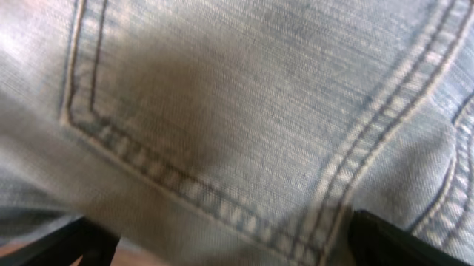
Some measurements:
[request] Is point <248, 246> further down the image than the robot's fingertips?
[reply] yes
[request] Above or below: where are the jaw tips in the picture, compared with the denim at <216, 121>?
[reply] below
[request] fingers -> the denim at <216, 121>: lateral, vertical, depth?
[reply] left: 0.7 cm / up: 3.6 cm / forward: 1.4 cm
